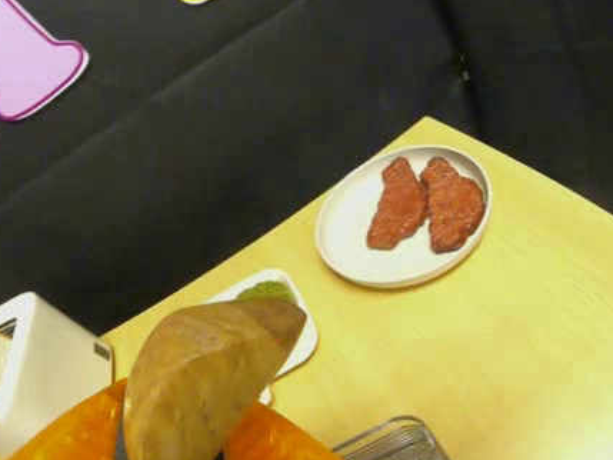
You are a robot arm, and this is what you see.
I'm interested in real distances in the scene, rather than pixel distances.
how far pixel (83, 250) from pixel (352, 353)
440 mm
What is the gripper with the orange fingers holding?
A brownish-yellow, potato-like object
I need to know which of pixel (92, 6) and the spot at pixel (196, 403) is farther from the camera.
pixel (92, 6)
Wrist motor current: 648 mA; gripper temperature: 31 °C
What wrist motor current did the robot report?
The wrist motor current was 648 mA.
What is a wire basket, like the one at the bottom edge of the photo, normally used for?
It is normally used for holding or carrying items.
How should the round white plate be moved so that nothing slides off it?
Keep it level and move slowly
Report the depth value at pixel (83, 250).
631 mm
